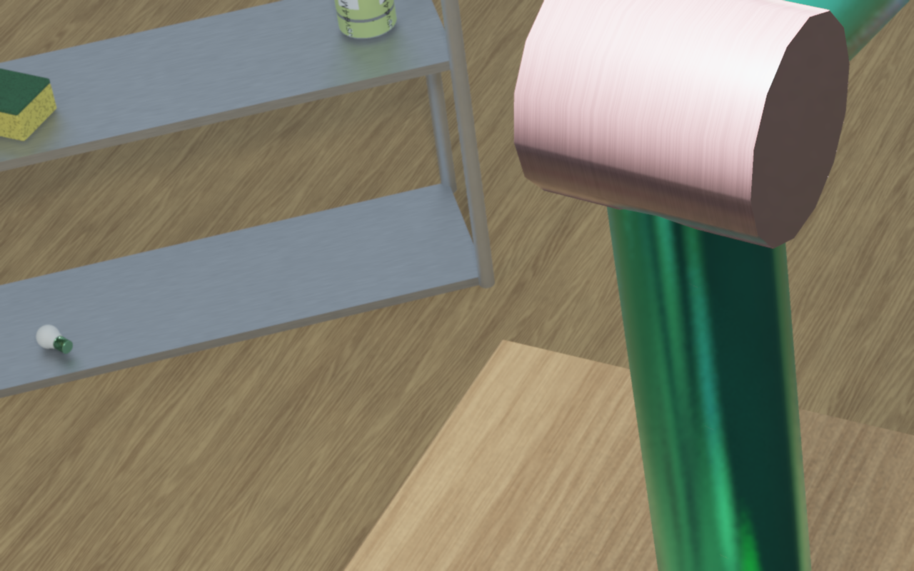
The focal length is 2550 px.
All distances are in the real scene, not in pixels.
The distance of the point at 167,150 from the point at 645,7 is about 2344 millimeters.
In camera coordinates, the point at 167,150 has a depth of 3302 millimeters.
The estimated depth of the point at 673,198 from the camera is 1001 millimeters.
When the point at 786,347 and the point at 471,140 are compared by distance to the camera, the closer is the point at 786,347.
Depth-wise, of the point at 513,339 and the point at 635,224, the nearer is the point at 635,224.
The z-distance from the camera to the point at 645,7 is 1003 millimeters.
